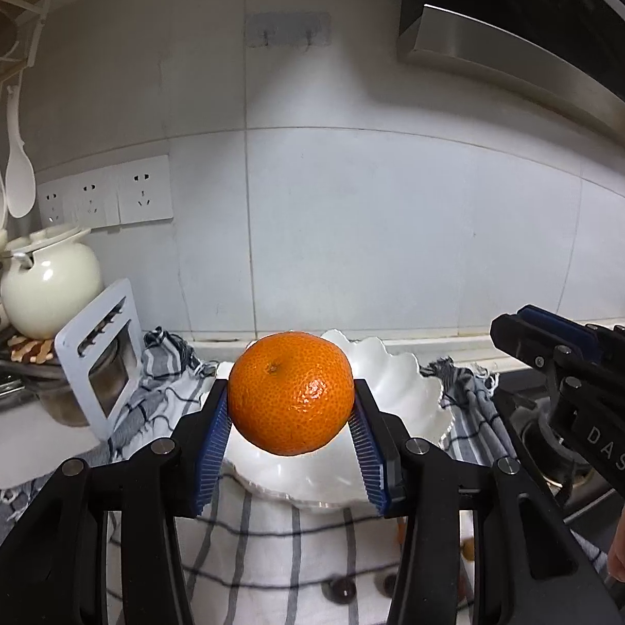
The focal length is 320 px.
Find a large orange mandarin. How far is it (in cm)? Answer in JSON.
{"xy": [291, 384], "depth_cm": 9.9}
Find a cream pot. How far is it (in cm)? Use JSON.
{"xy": [51, 279], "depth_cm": 30.1}
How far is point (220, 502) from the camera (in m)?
0.28
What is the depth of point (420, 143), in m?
0.36
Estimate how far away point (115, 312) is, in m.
0.41
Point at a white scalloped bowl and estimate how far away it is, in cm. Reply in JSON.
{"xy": [323, 479], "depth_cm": 30.5}
